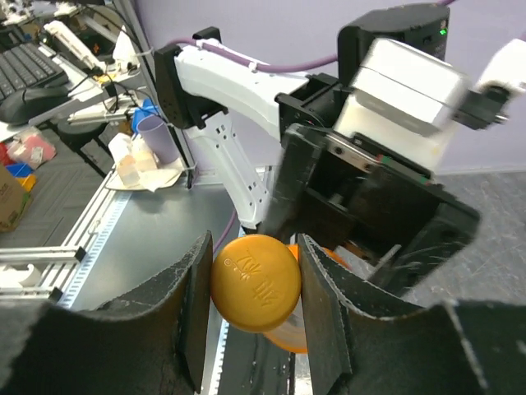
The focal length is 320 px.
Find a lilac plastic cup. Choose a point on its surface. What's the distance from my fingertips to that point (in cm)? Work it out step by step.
Where the fingertips would meet: pixel (257, 243), depth ~ 14.9 cm
Lilac plastic cup: pixel (152, 127), depth ~ 93.6 cm
Ahead = object depth - fingertip depth = 93.6 - 14.9 = 78.7 cm
Right of the fingertips ~ -31.6 cm
Down from the fingertips ~ -22.5 cm
Total distance = sqrt(ahead**2 + right**2 + down**2) = sqrt(78.7**2 + (-31.6)**2 + (-22.5)**2) = 87.7 cm
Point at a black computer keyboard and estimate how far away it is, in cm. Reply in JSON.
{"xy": [26, 67], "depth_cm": 61.5}
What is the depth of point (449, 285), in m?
0.57
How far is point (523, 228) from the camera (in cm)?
62.7
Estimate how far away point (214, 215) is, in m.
0.79
